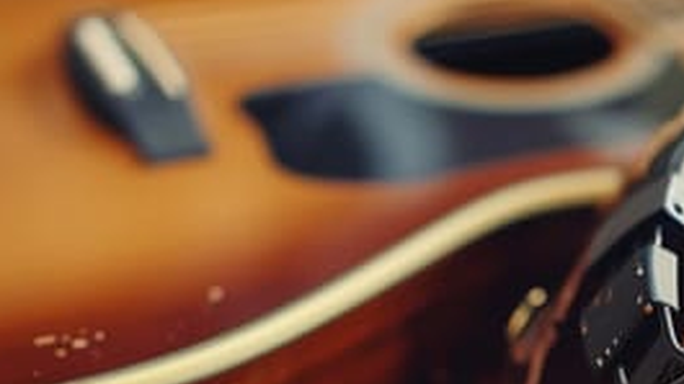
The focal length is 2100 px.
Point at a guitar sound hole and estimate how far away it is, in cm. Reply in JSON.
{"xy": [517, 47], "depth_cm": 93.9}
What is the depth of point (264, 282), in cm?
70.5
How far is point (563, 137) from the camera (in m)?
0.808
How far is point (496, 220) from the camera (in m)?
0.750
